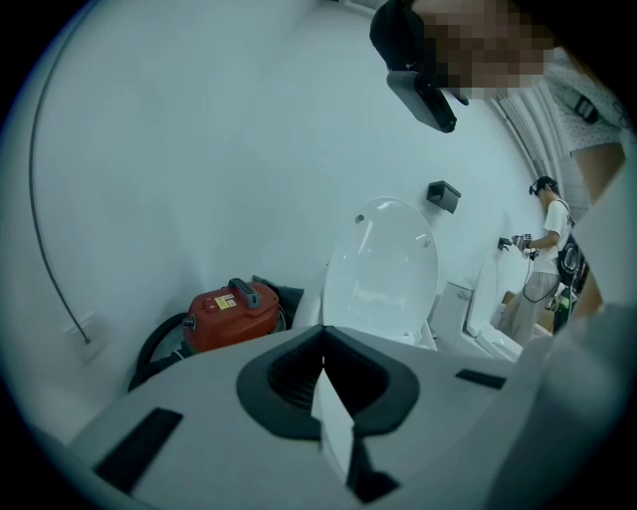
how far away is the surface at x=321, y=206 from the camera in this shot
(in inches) 26.4 inches
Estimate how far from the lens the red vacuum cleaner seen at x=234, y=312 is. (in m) 0.359 metres
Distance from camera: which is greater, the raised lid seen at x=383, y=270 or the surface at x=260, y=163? the surface at x=260, y=163
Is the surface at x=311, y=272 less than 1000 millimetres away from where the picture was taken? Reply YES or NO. YES
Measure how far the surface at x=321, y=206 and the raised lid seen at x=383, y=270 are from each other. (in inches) 16.5 inches
